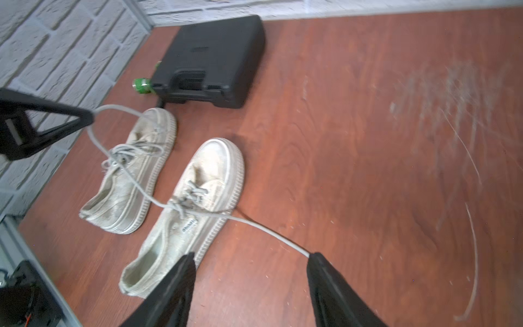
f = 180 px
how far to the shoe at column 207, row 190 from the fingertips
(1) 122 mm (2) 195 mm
2
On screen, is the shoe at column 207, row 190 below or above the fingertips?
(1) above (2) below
1
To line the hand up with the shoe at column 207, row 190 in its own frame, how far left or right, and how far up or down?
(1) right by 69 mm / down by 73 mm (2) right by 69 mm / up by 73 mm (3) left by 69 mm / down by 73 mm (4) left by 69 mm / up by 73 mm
3
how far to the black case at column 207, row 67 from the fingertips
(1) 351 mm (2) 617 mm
1
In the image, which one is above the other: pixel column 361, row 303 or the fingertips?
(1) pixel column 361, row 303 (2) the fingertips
2
